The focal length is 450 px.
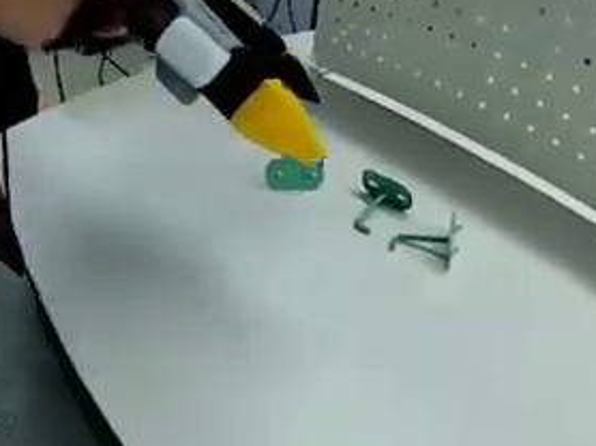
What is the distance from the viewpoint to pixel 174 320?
253 mm

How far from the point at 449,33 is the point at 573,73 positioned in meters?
0.126

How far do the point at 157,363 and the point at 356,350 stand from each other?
0.362ft

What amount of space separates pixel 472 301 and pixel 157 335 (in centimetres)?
19.0

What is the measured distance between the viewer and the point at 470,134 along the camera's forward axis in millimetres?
404

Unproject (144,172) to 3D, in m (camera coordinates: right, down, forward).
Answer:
(-0.134, -0.044, 0.375)

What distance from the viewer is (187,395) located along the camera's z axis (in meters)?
0.216

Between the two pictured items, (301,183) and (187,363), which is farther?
(301,183)

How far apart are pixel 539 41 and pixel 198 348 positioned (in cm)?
33.5

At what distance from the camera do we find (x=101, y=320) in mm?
253

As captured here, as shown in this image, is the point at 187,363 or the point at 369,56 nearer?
the point at 187,363

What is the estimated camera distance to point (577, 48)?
0.941ft

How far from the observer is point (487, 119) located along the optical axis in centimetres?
38.1

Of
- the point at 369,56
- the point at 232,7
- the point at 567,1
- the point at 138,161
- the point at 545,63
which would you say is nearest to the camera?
the point at 232,7

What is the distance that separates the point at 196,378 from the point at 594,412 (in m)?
0.217

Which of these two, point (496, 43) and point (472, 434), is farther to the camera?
point (496, 43)

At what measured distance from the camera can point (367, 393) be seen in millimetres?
214

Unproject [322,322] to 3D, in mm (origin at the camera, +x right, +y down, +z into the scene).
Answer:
(13, 55, 250)

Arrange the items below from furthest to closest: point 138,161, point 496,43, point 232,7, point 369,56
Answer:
point 369,56, point 138,161, point 496,43, point 232,7

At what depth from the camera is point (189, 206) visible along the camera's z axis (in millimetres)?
336

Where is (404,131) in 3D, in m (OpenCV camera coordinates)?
(0.101, -0.091, 0.434)

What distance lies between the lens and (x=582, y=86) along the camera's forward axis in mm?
296

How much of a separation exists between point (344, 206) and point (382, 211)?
2.9 centimetres
